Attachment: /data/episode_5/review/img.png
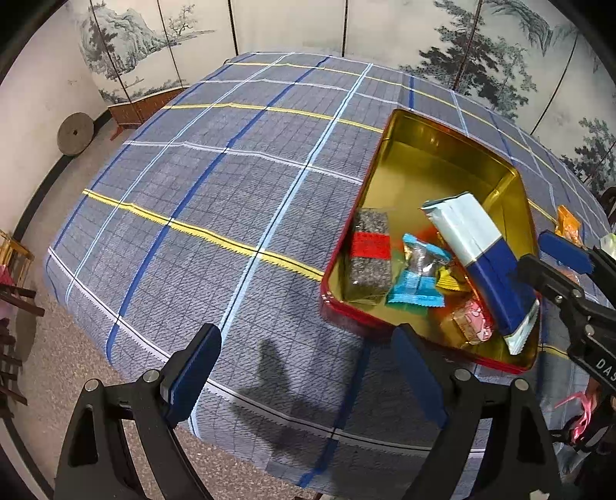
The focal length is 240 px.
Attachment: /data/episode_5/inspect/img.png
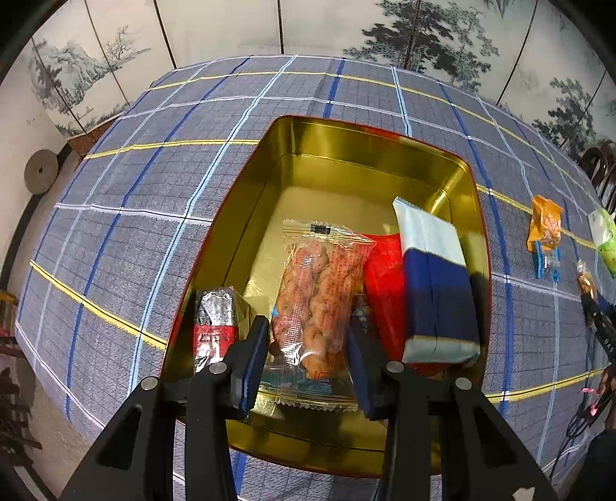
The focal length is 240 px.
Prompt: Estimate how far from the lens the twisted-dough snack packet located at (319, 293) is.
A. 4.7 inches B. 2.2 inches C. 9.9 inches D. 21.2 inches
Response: A.

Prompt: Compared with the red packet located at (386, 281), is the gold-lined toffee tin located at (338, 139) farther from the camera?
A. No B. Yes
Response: B.

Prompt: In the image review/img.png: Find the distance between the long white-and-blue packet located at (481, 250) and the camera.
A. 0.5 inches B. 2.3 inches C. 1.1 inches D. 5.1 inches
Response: D.

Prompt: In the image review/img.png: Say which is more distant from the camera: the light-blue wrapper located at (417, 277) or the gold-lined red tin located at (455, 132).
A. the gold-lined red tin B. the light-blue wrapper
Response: A.

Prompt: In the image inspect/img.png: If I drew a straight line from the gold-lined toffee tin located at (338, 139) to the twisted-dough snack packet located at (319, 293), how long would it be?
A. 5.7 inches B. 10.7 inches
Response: A.

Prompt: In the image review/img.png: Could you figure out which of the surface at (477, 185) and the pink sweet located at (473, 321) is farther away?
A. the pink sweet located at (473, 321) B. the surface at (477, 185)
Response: B.

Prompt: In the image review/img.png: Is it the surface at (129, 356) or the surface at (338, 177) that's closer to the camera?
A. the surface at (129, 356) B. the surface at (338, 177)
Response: A.

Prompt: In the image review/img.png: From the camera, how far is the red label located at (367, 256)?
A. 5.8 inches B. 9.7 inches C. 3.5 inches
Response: A.

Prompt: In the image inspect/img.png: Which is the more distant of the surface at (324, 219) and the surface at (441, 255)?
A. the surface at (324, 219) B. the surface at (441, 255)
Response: A.

